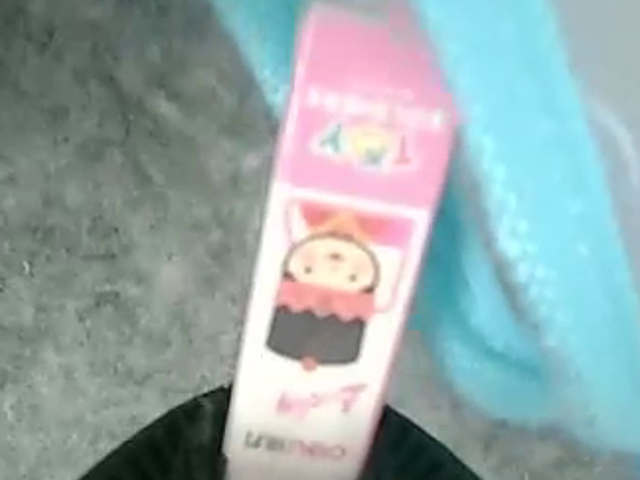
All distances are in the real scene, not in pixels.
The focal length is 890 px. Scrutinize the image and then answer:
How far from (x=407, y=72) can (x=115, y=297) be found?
99 millimetres

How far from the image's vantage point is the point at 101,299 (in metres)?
0.183

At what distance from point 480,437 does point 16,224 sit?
0.107 m

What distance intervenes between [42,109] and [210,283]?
4.6cm

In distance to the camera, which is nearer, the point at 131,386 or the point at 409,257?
the point at 409,257

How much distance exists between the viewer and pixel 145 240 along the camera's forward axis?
0.589 feet

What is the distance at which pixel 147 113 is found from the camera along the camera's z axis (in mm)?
172

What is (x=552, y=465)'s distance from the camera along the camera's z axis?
0.194 metres

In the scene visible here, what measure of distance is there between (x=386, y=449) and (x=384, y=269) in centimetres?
2.7

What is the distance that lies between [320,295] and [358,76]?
0.027 meters

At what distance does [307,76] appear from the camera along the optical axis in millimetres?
104

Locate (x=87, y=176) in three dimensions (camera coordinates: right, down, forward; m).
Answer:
(-0.045, -0.012, 0.176)

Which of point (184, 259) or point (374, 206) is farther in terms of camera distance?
point (184, 259)

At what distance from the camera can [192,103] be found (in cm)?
17.2

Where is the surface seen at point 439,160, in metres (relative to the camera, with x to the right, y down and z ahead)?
(0.014, -0.009, 0.106)

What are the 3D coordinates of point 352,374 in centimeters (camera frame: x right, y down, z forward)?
(0.4, 1.7, 11.5)

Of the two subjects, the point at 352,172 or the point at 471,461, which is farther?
the point at 471,461

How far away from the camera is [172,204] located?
0.582 ft

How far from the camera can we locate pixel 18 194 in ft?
0.580

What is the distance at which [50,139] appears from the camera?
17.4 cm
